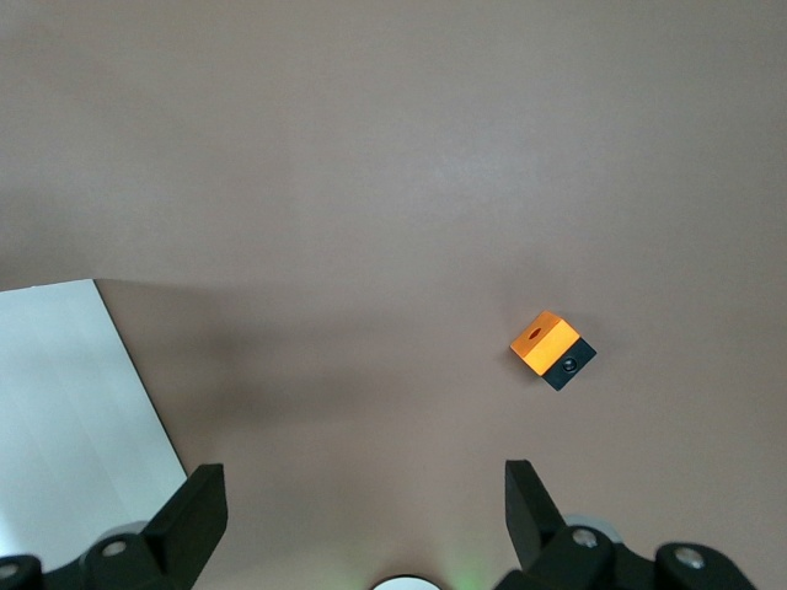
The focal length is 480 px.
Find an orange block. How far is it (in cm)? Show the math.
Pixel: (545, 341)
Edges: (525, 362), (564, 321)
Apparent size = √((564 − 525)² + (362 − 321)²) = 57 px
Actual size ≈ 7.0 cm
Distance = focal length × actual size ÷ apparent size = 480 × 7.0 ÷ 57 = 58.9 cm
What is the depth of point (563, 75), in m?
0.616
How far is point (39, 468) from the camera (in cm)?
47.0
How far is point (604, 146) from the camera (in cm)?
62.9
